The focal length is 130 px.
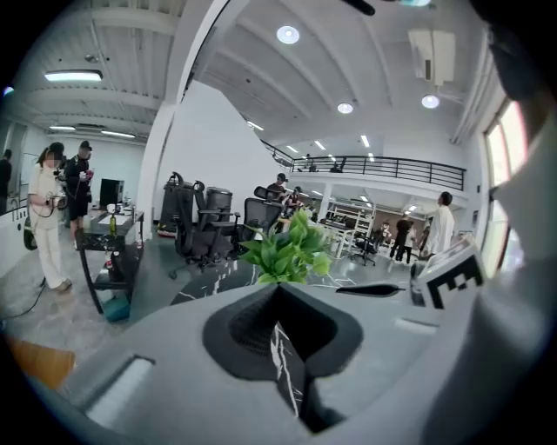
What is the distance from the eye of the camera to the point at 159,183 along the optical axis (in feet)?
7.272

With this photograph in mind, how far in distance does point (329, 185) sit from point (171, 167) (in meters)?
5.780

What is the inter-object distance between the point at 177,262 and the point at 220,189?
68.35 inches

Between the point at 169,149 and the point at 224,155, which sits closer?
the point at 169,149

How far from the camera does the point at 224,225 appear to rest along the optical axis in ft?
3.928

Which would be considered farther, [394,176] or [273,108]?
[273,108]

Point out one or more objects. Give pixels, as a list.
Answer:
- black cart (110, 262)
- plant (287, 252)

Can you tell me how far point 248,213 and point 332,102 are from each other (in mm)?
6806

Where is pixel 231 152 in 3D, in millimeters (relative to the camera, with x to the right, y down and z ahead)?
(-1290, -1861, 3236)

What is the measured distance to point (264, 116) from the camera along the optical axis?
6527 mm

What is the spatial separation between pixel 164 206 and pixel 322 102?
7396mm

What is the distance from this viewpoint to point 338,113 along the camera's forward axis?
4870 mm

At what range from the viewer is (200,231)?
163.2 centimetres

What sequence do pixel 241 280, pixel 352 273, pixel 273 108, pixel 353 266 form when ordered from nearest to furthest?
pixel 241 280, pixel 352 273, pixel 353 266, pixel 273 108

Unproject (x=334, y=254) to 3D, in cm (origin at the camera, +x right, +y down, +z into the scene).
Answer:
(156.3, 93.9, 344.2)

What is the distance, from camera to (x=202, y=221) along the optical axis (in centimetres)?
160.5

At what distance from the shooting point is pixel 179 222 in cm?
113.5

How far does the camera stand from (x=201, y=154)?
2692mm
